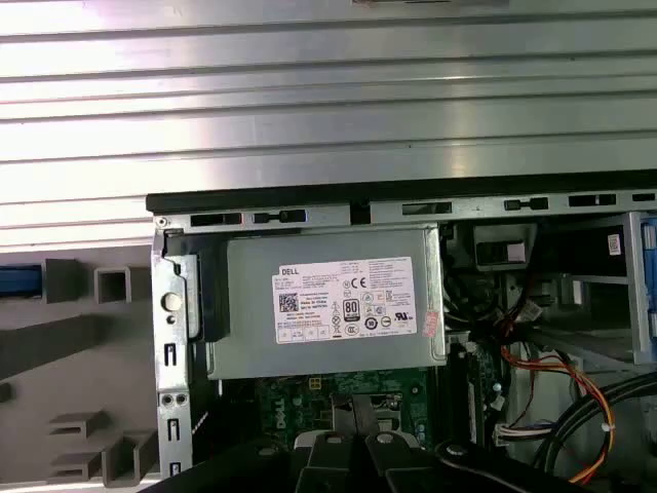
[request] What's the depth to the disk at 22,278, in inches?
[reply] roughly 12.3 inches
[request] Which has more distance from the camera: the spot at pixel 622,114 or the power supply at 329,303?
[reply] the spot at pixel 622,114
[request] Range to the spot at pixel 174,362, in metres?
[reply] roughly 0.205 metres
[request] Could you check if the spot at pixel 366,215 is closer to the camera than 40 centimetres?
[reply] yes
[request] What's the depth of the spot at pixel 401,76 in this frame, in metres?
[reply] roughly 0.390 metres
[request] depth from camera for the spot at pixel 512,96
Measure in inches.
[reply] roughly 15.4 inches
